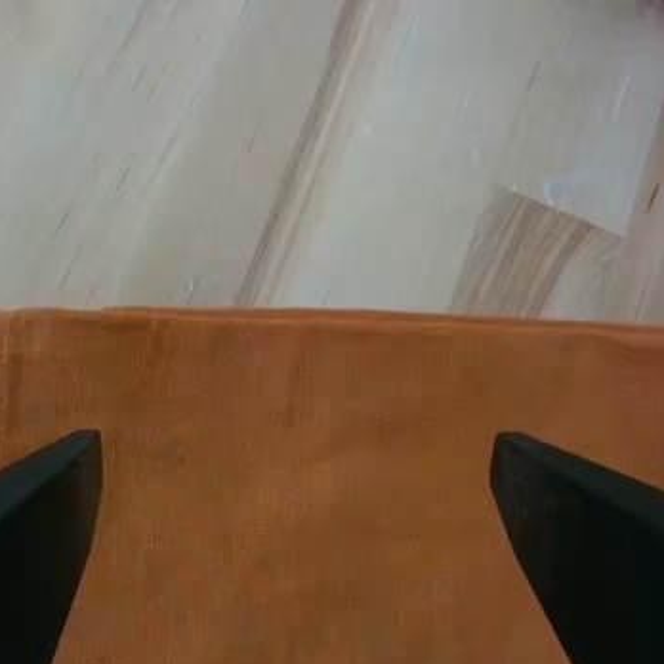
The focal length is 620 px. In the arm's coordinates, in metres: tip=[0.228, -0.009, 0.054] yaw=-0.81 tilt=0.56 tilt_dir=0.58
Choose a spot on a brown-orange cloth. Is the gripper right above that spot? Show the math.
Brown-orange cloth: at (304, 563)
Spot straight below the gripper: (262, 461)
Gap right in the image ~ 0.011 m
Gap up in the image ~ -0.025 m
Image right, in the arm's axes = (cos(yaw), sin(yaw)) = (cos(-0.81), sin(-0.81)) = (0.689, -0.724)
Image up, in the arm's axes = (-sin(yaw), cos(yaw)) = (0.724, 0.689)
Move = gap right * image right + gap up * image up = 0.011 * (0.689, -0.724) + (-0.025) * (0.724, 0.689) = (-0.011, -0.025) m
New position = tip + move = (0.228, -0.009) + (-0.011, -0.025) = (0.217, -0.034) m
Distance to move = sqrt((-0.011)**2 + (-0.025)**2) = 0.027 m
Lined up (within 0.02 m)? 0.027 >= 0.02, so no
